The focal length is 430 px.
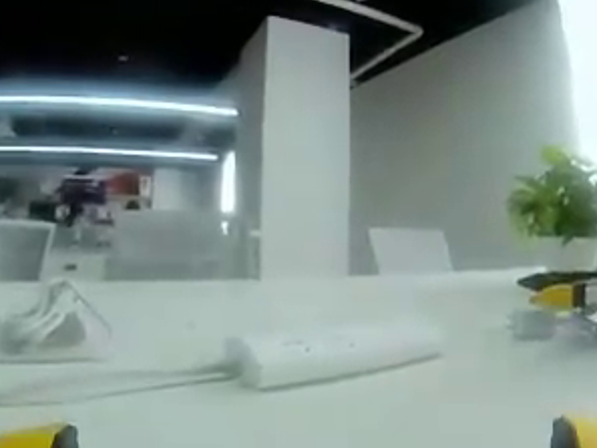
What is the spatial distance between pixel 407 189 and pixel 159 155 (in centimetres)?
313.5

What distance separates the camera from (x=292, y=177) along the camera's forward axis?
3134 millimetres

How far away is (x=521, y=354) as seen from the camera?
0.386 m

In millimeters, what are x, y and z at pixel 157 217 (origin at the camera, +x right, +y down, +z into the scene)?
(-448, -20, 1305)

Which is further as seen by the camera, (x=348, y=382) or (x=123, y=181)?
(x=123, y=181)

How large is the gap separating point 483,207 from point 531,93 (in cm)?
91.4

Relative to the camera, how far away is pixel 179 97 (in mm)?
4682

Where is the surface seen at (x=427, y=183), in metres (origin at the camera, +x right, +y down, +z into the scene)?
(1.100, -0.346, 3.519)

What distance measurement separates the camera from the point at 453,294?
89.5 cm

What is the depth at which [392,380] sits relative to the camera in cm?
33.4

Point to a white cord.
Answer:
(23, 394)

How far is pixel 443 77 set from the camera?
130.10 inches

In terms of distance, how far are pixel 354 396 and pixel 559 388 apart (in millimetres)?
170

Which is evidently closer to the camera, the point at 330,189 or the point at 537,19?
the point at 537,19

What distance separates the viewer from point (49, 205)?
14.999 ft

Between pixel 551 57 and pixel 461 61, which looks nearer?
pixel 551 57

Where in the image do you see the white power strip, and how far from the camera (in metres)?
(338, 356), 0.344 metres

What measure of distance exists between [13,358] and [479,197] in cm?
311.0

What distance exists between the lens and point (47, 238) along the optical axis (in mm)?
1709

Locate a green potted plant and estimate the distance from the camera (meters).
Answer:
(565, 203), 0.890 meters
